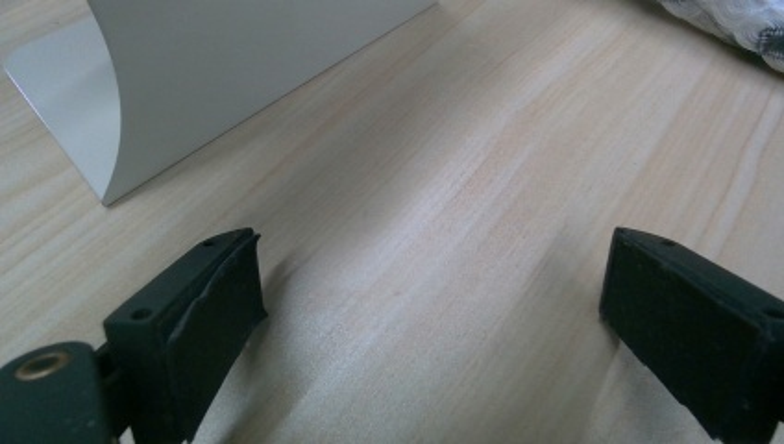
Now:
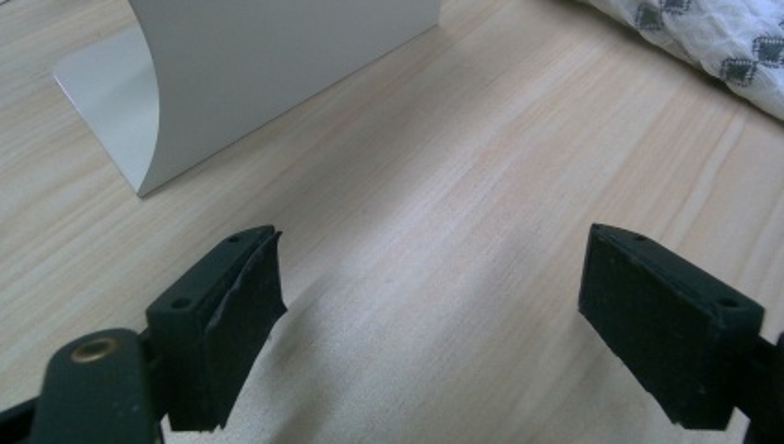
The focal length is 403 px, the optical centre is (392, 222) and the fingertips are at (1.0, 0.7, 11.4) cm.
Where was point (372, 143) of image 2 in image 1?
[371, 135]
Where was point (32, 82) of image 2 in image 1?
out of view
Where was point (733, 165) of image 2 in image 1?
[776, 147]
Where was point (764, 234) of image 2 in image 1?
out of view
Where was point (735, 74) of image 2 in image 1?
[774, 46]
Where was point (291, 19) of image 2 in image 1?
out of view
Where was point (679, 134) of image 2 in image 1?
[713, 115]
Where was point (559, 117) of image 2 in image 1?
[579, 100]
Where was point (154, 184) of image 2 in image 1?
[122, 190]
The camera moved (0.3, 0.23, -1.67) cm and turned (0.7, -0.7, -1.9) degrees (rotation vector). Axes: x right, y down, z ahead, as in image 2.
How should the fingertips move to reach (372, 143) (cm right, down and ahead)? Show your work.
In image 1: (371, 135)
Lens distortion: small
Corrected for the turn = (371, 135) rotated by (-0.7, 0.7, 1.9) degrees = (379, 140)
Parallax in x = 379 - 372 = 7 px, too small to triangulate
Depth by eye ≈ 14.6 cm
Right of the camera = (x - centre x) * depth / focal length = (372 - 392) * 14.6 / 403 = -0.7 cm
Down from the camera = (y - centre y) * depth / focal length = (143 - 222) * 14.6 / 403 = -2.9 cm
Offset = (right, down, depth) - fingertips = (-0.7, -2.9, 14.6) - (1.0, 0.7, 11.4) = (-1.7, -3.6, 3.2) cm
Would closing now pinch that exact spot? no
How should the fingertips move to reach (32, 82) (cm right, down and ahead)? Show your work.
In image 1: out of view, so can't triangulate
Depth by eye ≈ 15.8 cm
Right of the camera ≈ -14.3 cm
Down from the camera ≈ -5.5 cm
Offset = (right, down, depth) - fingertips = (-14.3, -5.5, 15.8) - (1.0, 0.7, 11.4) = (-15.3, -6.2, 4.4) cm
Would closing now pinch that exact spot? no
